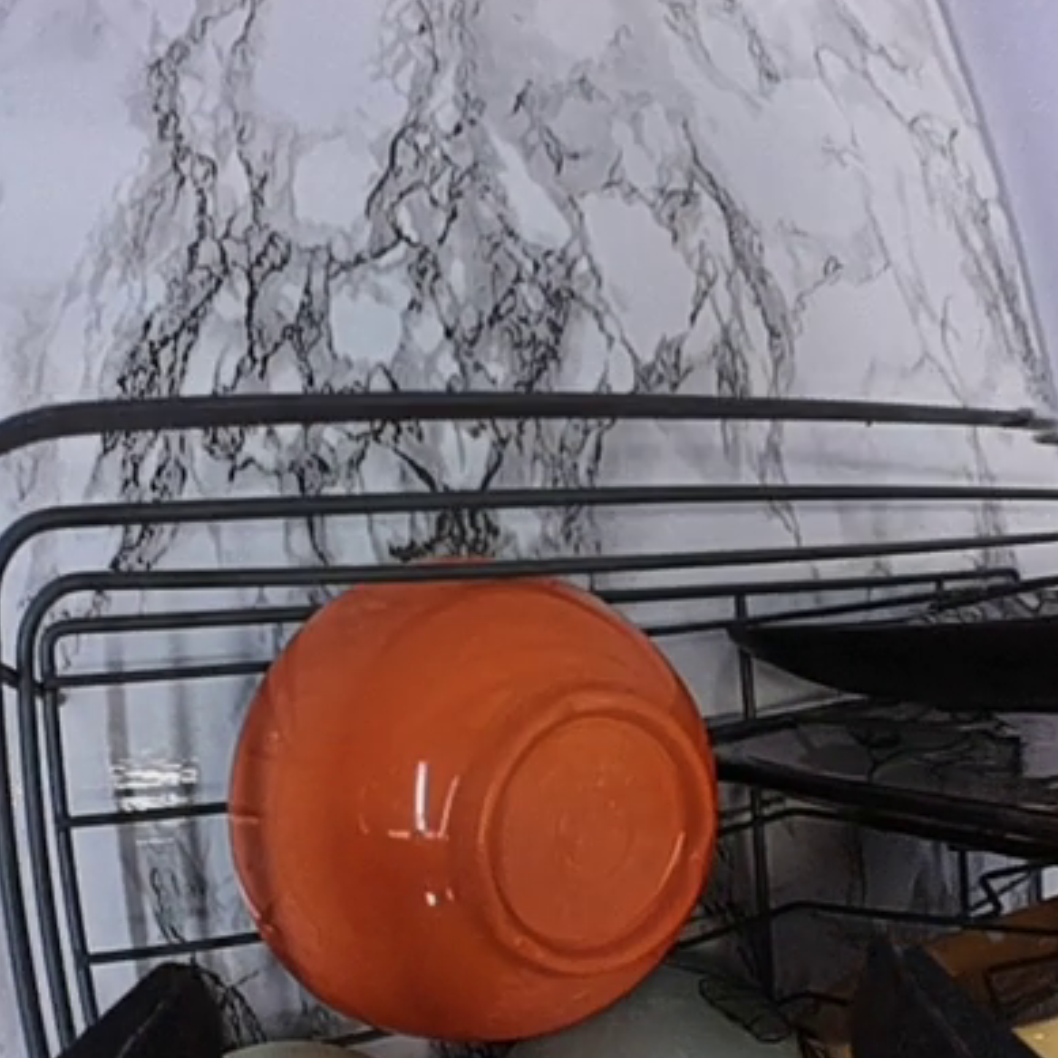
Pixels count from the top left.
Does a 200mm opening suffice to grasp the orange bowl located at (474, 776) across its width? Answer yes or no. yes
What's the z-distance of the orange bowl located at (474, 776) from the camera? No need to be exact. 164mm
